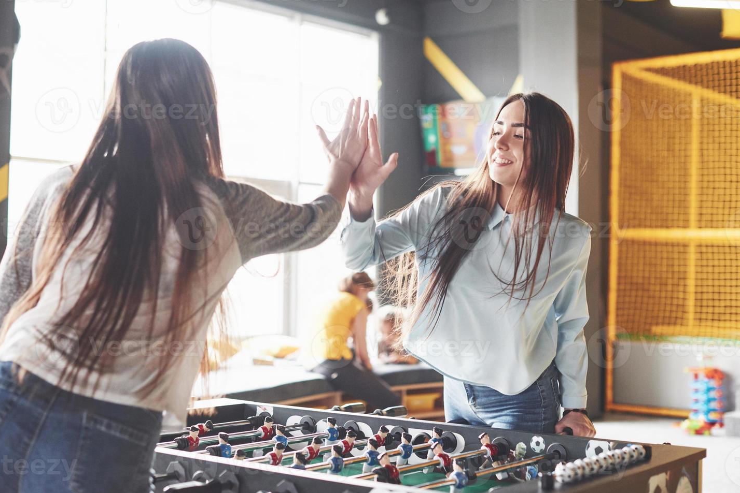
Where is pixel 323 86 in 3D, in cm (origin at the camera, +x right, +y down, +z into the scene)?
(-42, -146, 722)

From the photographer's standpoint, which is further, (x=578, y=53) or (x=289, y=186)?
(x=289, y=186)

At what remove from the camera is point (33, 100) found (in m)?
4.98

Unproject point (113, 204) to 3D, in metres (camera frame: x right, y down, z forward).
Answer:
(-0.41, -0.07, 1.25)

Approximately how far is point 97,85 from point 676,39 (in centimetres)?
569

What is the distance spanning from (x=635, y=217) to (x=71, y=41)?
15.1ft

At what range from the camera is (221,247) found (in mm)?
1311

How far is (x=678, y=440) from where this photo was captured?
5.22 m

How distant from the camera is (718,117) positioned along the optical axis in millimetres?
6510

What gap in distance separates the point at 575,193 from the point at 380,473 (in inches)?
180

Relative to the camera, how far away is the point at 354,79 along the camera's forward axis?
7536 mm

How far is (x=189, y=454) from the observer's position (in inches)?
62.0

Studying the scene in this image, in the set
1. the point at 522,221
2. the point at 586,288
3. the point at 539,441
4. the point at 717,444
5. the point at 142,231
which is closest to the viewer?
the point at 142,231

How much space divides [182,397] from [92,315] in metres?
0.20

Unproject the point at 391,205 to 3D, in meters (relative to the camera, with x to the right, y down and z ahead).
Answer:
(0.21, -0.40, 7.69)

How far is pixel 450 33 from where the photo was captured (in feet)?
25.6

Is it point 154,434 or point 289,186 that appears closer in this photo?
point 154,434

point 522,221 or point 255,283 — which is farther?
point 255,283

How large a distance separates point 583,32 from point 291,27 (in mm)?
2500

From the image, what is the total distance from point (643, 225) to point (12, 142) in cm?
489

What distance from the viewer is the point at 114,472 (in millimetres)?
1194

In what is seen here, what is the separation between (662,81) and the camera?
6.83 metres

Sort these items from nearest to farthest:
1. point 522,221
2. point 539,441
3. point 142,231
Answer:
point 142,231, point 539,441, point 522,221
